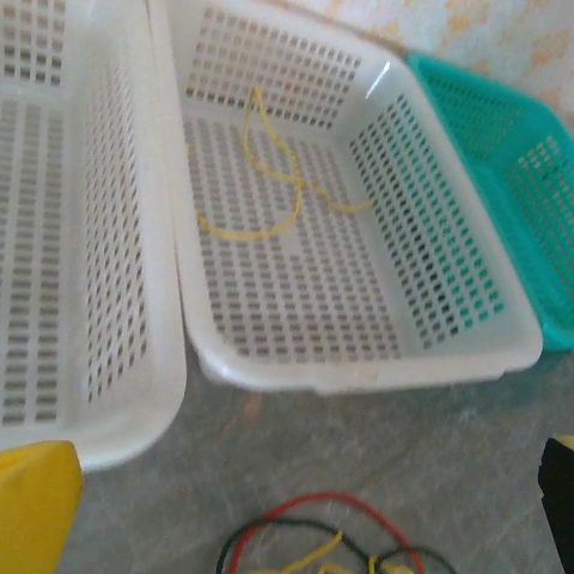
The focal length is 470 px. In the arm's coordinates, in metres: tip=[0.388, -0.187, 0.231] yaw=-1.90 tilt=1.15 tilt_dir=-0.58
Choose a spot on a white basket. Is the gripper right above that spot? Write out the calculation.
White basket: pixel (394, 295)
Spot straight below the gripper: (117, 566)
Error right in the image ≈ 0.194 m
Error up in the image ≈ 0.227 m
Image right, in the arm's axes = (cos(yaw), sin(yaw)) = (cos(-1.90), sin(-1.90)) = (-0.323, -0.946)
Image up, in the arm's axes = (-sin(yaw), cos(yaw)) = (0.946, -0.323)
Move = error right · image right + error up · image up = 0.194 · (-0.323, -0.946) + 0.227 · (0.946, -0.323) = (0.152, -0.257) m
New position = tip + move = (0.388, -0.187) + (0.152, -0.257) = (0.540, -0.444) m
Distance to move = √(0.152² + (-0.257)²) = 0.299 m
Lined up (within 0.02 m)? 0.299 ≥ 0.02, so no
